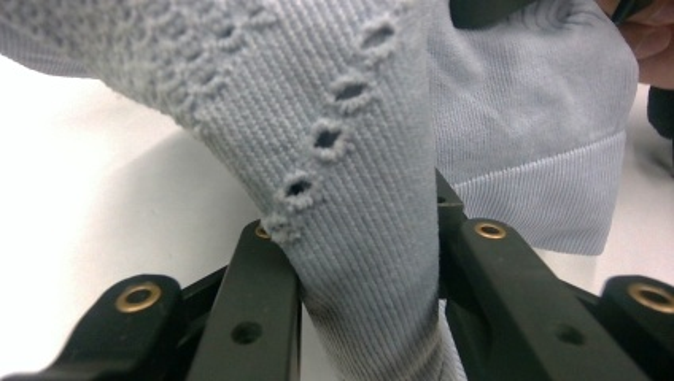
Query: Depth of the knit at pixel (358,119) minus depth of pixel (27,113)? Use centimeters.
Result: approximately -14.2 cm
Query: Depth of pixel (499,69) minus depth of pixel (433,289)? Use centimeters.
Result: approximately 5.1 cm
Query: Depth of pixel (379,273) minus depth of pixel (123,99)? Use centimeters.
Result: approximately -14.7 cm
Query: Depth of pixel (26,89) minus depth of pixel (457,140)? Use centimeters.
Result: approximately 7.7 cm
